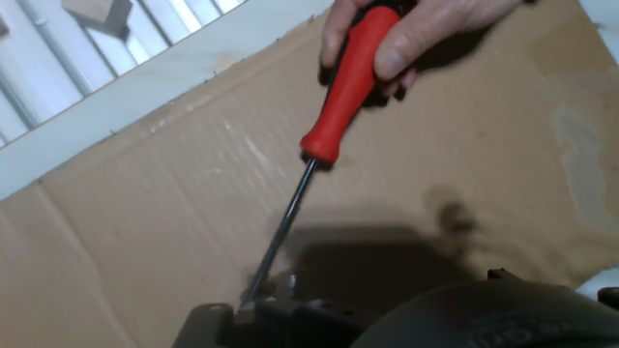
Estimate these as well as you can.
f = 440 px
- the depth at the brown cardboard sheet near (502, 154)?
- about 345 millimetres
